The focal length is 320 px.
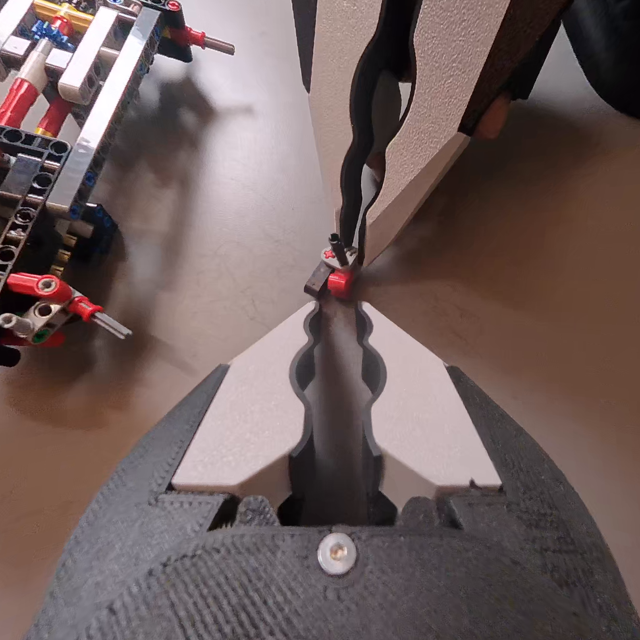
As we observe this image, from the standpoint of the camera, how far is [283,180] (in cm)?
18.2

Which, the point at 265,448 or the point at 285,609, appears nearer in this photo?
the point at 285,609

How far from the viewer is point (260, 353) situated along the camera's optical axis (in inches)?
3.99

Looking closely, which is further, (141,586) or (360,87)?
(360,87)

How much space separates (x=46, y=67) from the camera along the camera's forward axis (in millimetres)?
148

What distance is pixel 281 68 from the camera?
203 millimetres

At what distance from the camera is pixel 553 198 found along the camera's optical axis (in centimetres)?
16.8

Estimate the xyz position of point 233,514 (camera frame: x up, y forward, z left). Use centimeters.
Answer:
(-3.8, 6.2, 1.7)

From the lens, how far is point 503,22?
90 mm

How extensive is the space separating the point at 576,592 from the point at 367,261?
0.124m

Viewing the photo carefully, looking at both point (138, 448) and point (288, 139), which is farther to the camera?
point (288, 139)

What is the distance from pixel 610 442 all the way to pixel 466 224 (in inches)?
4.83

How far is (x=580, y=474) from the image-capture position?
0.131 meters

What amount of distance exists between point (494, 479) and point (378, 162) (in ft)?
0.495

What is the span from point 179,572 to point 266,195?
0.169 meters

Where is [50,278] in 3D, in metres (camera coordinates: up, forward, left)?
(0.014, 0.120, 0.094)

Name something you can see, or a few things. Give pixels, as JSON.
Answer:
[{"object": "grey connector", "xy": [331, 256]}]

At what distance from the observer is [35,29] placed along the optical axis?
151 mm
